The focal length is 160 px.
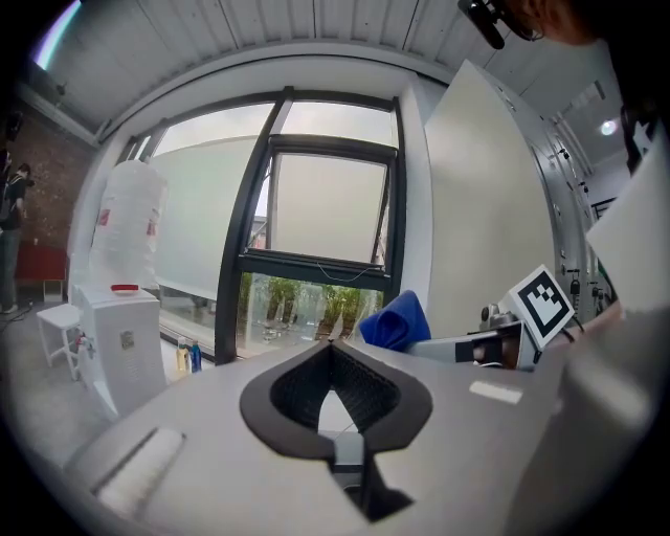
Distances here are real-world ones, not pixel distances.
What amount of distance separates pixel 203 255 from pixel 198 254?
0.050 meters

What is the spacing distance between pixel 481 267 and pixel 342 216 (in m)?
0.858

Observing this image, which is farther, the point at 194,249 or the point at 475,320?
the point at 194,249

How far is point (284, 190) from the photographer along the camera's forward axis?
1.026 m

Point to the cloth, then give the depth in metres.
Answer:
(396,322), 0.150 metres

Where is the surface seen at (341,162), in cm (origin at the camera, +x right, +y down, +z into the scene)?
(6.1, -74.0, 101.5)

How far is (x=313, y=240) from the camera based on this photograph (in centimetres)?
104.1

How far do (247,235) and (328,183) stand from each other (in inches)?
24.80

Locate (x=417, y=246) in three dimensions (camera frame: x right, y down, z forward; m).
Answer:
(0.379, -0.088, 0.663)

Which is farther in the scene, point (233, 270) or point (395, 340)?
point (233, 270)

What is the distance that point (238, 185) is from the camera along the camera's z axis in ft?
2.985

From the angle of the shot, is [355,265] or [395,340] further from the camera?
[355,265]

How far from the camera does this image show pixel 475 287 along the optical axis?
1.036 ft

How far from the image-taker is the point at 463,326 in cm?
33.8

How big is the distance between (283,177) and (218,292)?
87.1 centimetres

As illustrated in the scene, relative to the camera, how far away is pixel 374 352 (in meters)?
0.089

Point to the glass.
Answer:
(324,216)

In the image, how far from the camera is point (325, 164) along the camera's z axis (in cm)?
101.5

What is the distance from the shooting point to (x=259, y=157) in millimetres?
821
